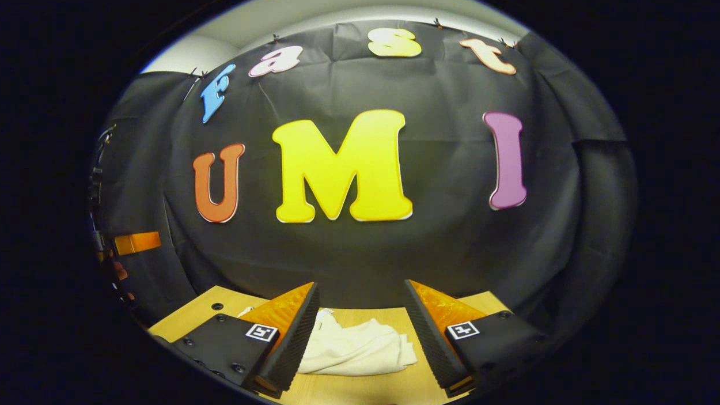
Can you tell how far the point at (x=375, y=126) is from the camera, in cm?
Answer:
43.0 cm
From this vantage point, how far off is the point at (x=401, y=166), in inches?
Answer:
16.8 in
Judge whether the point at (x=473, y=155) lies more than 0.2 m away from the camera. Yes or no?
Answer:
yes
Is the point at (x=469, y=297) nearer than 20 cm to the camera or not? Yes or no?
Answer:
no
